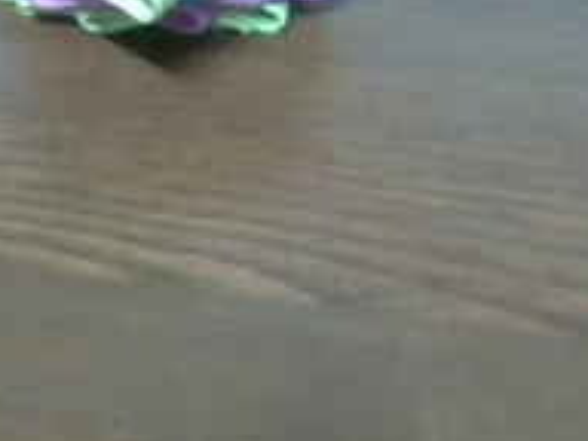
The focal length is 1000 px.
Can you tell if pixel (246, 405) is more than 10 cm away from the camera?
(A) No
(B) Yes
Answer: B
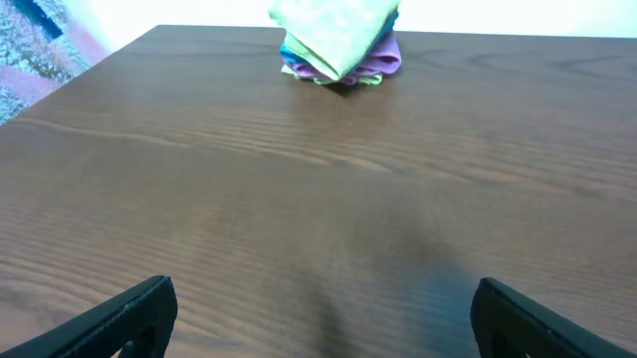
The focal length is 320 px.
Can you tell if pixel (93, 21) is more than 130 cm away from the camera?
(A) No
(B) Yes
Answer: A
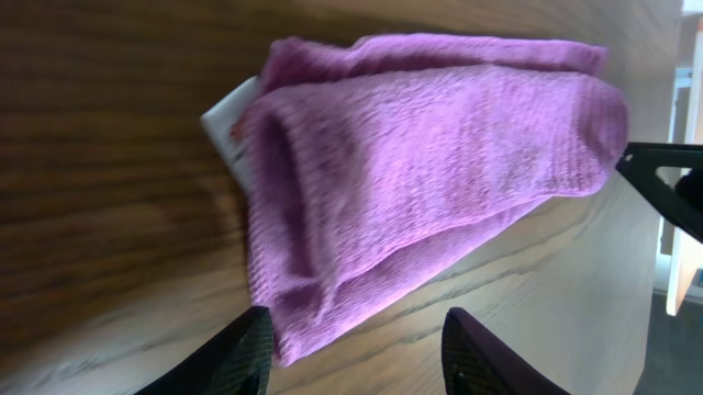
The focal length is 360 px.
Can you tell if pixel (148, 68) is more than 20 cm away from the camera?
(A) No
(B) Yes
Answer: A
